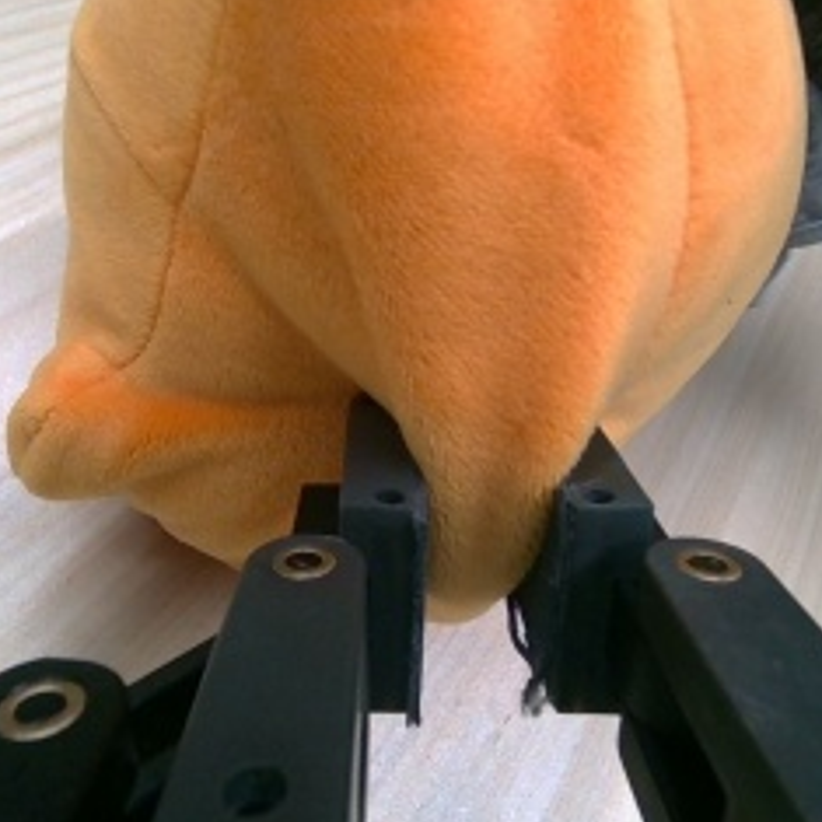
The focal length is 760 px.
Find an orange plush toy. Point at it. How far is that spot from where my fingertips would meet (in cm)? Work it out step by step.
Where the fingertips would meet: at (459, 459), depth ≈ 11.4 cm
Orange plush toy: at (442, 253), depth ≈ 7.4 cm
Ahead = object depth - fingertip depth = 7.4 - 11.4 = -4.0 cm
Right of the fingertips ≈ -0.5 cm
Down from the fingertips ≈ -2.3 cm
Straight-line distance = √(ahead² + right² + down²) = √((-4.0)² + (-0.5)² + (-2.3)²) = 4.6 cm
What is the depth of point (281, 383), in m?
0.095
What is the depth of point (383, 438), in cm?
8.9
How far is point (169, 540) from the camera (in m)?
0.145
